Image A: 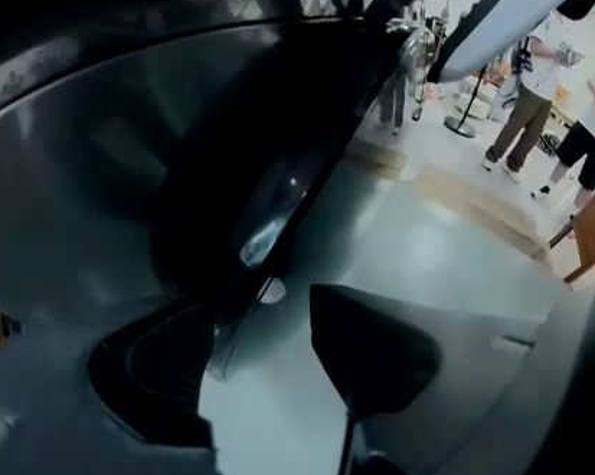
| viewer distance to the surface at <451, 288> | 740 mm |
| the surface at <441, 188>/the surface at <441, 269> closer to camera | the surface at <441, 269> |
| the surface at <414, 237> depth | 865 mm |
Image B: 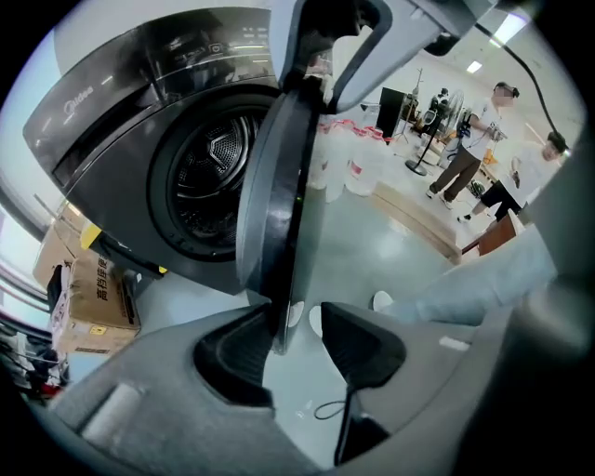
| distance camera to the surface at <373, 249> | 751 mm |
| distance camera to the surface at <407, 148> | 2153 mm |
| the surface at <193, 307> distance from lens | 582 mm |
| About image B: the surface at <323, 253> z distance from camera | 736 mm |
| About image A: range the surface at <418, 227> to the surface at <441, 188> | 473 mm |
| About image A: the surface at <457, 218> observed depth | 950 mm |
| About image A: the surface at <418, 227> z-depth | 898 mm |
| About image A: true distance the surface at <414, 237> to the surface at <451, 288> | 244 mm |
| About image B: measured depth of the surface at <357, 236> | 801 mm |
